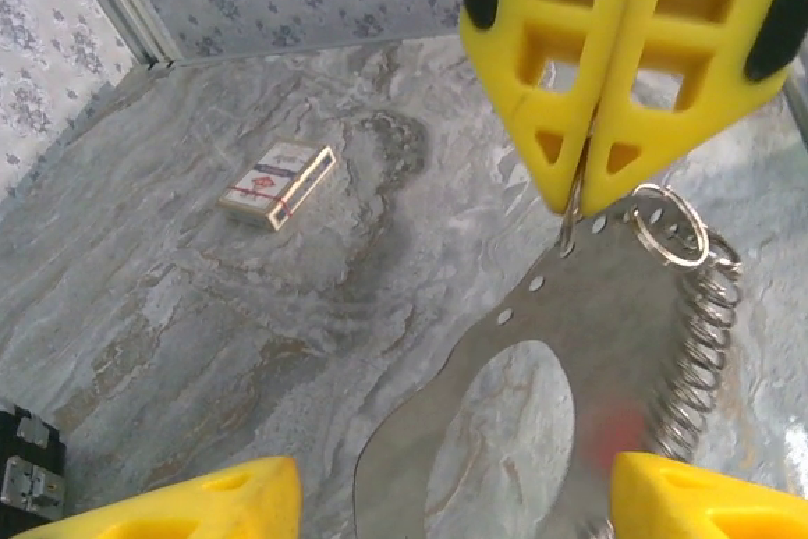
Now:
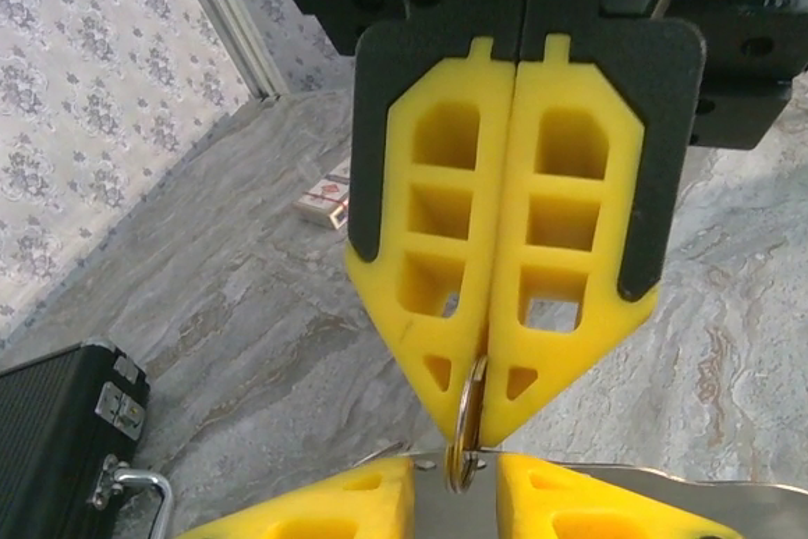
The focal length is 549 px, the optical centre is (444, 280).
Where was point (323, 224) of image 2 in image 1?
[260, 225]
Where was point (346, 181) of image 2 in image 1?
[281, 173]
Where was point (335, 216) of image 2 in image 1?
[273, 216]
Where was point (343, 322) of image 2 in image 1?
[305, 346]
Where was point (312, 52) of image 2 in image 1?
[209, 9]
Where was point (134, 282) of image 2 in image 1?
[18, 304]
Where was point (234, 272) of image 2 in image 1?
[154, 287]
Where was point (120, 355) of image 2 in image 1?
[23, 416]
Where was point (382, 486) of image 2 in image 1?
on the gripper
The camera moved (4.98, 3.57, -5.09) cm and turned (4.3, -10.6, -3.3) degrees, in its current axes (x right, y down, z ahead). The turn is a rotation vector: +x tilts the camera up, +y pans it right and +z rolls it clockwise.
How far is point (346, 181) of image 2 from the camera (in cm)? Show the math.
Match in image 1: (281, 173)
Lens distortion: small
Without the rotation = (281, 173) rotated by (-4.3, 10.6, 3.3) degrees = (393, 212)
Disparity in x = 393 − 346 = 47 px
Pixels from centre = 393 − 444 = -51 px
Depth = (focal length × move right − pixels from centre × move ahead) / disparity = (549 × 4.98 − (-51) × (-5.09)) / 47 = (2734.02 − 259.59) / 47 = 2474.43 / 47 = 52.6 cm
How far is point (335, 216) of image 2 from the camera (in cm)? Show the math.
Match in image 1: (273, 216)
Lens distortion: small
Without the rotation = (273, 216) rotated by (-4.3, 10.6, 3.3) degrees = (383, 253)
Disparity in x = 383 − 335 = 48 px
Pixels from centre = 383 − 444 = -61 px
Depth = (focal length × move right − pixels from centre × move ahead) / disparity = (549 × 4.98 − (-61) × (-5.09)) / 48 = (2734.02 − 310.49) / 48 = 2423.53 / 48 = 50.5 cm
